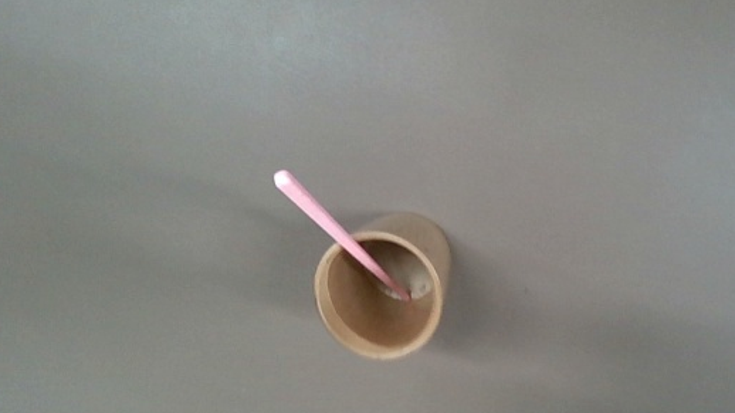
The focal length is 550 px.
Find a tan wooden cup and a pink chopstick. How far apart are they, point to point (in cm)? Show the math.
Tan wooden cup: pixel (382, 327), depth ~ 39.7 cm
Pink chopstick: pixel (284, 180), depth ~ 25.4 cm
Gap in the image plane ~ 9.5 cm
Depth gap = 39.7 - 25.4 = 14.3 cm
Straight-line distance = sqrt(gap in the image plane**2 + depth gap**2) = sqrt(9.5**2 + 14.3**2) = 17.2 cm
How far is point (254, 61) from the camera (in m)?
0.446
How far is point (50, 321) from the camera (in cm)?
49.9
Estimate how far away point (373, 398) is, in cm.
48.9
